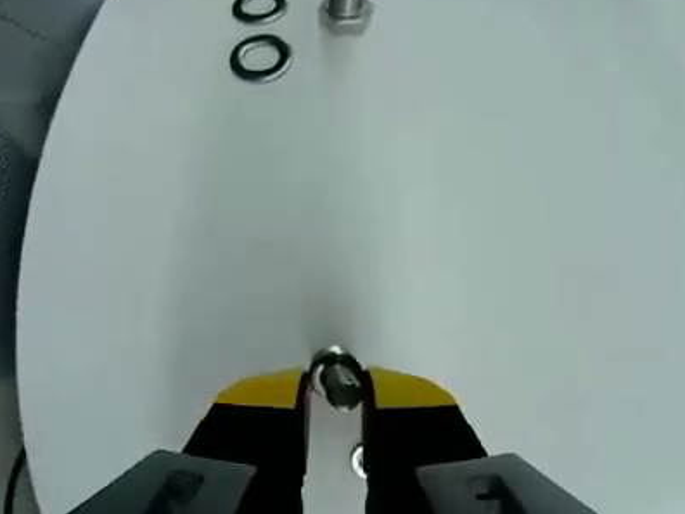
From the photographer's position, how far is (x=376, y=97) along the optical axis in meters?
0.18

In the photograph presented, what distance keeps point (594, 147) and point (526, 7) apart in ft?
0.42

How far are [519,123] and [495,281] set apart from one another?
0.10 m

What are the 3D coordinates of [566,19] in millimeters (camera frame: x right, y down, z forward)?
(195, -190, 218)

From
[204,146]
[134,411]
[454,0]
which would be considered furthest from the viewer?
[454,0]

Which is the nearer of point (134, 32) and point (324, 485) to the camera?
point (324, 485)

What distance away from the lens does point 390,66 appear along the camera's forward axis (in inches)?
7.39

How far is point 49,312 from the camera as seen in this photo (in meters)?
0.15

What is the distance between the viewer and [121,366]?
146mm

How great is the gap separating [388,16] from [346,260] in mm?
159

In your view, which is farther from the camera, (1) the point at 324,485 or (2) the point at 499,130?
(2) the point at 499,130

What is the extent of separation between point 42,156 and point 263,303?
0.17 metres

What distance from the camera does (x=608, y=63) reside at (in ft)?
0.70

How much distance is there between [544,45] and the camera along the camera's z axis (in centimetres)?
20.6

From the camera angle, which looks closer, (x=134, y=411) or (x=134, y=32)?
(x=134, y=411)

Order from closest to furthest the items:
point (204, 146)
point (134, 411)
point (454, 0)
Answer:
point (134, 411) < point (204, 146) < point (454, 0)

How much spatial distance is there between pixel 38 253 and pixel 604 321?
31.9 cm

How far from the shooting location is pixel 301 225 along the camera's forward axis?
0.545 feet

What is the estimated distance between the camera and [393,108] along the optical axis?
18.2 centimetres

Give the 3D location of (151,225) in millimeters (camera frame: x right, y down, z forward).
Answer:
(-92, -13, 160)

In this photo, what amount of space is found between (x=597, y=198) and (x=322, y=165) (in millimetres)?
169

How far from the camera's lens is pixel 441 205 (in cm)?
17.4

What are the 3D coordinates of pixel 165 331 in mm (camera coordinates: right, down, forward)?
(-80, 36, 151)
